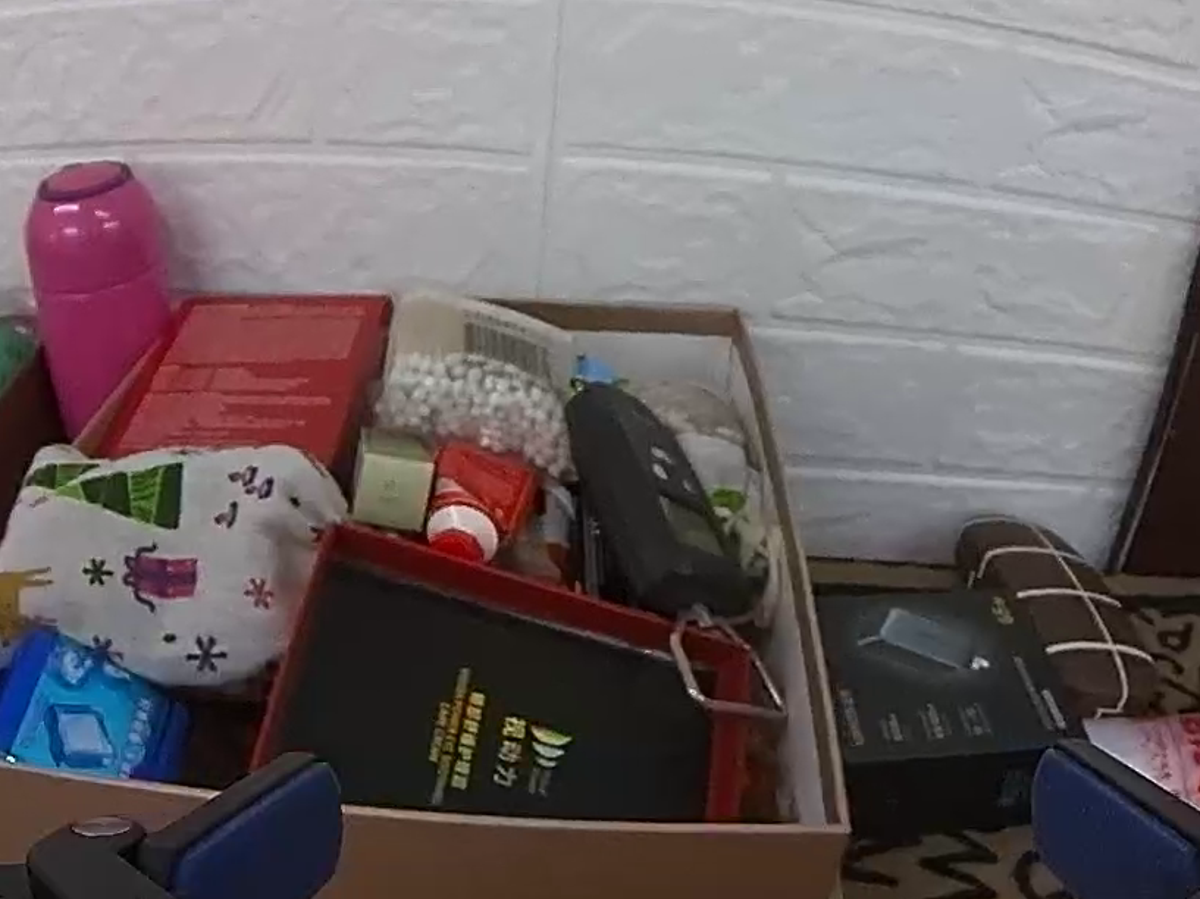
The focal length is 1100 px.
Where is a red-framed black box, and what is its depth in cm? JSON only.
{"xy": [501, 691], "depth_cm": 31.9}
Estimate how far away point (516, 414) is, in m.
0.376
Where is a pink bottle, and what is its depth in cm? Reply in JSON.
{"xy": [97, 287], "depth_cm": 41.2}
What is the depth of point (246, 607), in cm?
29.9
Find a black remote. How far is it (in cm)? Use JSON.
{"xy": [648, 500], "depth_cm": 35.0}
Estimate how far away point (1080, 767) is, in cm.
12.3
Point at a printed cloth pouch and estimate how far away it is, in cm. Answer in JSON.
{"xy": [149, 558], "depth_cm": 30.0}
